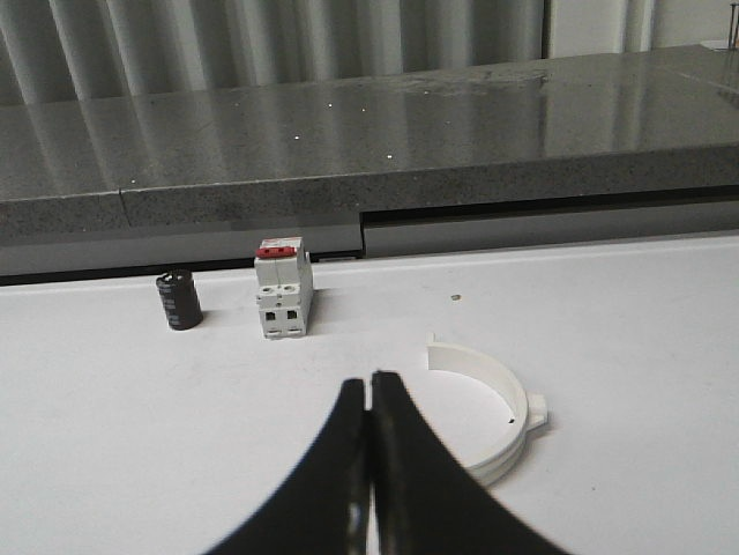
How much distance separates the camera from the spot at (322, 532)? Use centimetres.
Approx. 6.4 cm

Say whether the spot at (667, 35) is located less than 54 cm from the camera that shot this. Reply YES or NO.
NO

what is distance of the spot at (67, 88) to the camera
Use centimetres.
Approx. 109.1 cm

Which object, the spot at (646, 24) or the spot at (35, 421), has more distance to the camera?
The spot at (646, 24)

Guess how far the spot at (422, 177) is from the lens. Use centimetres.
Approx. 54.1 cm

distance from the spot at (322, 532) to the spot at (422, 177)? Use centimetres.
Approx. 49.3 cm

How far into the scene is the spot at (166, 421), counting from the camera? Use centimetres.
Approx. 39.9 cm

